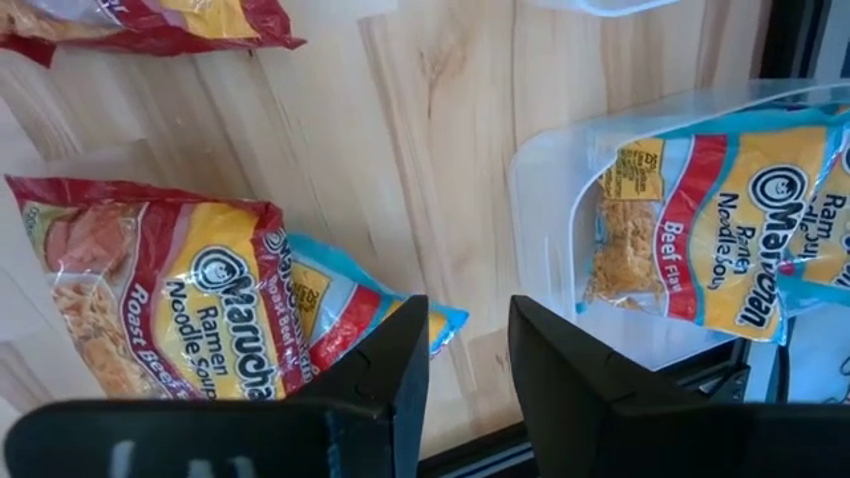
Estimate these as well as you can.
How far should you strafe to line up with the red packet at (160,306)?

13.3 centimeters left

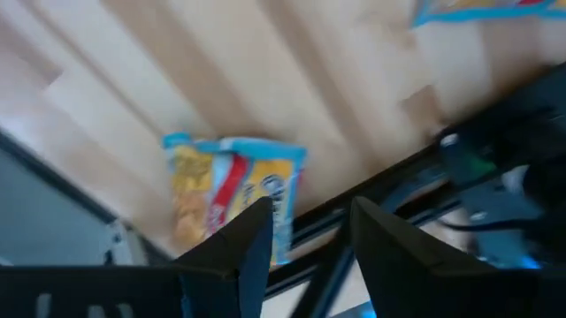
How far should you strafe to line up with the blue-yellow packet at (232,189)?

5.7 centimeters left

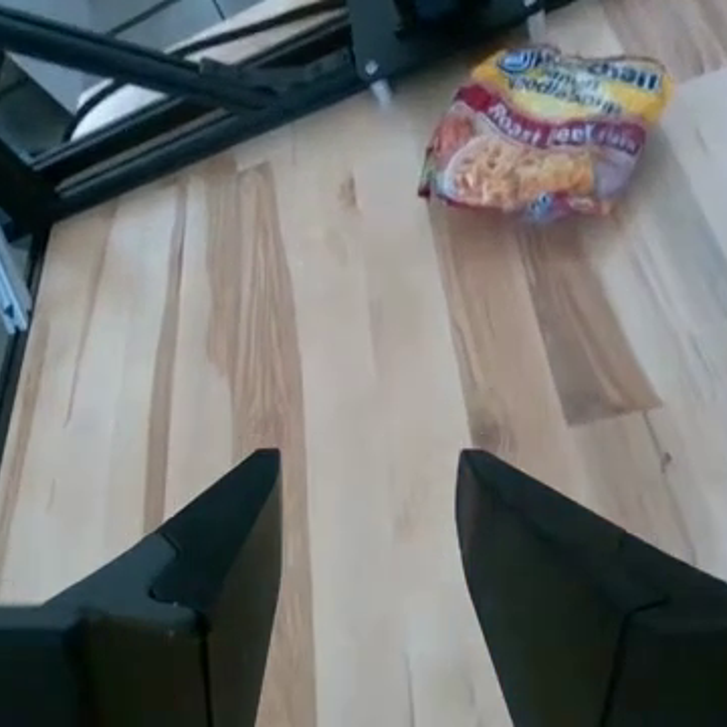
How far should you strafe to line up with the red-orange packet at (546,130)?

11.0 centimeters right

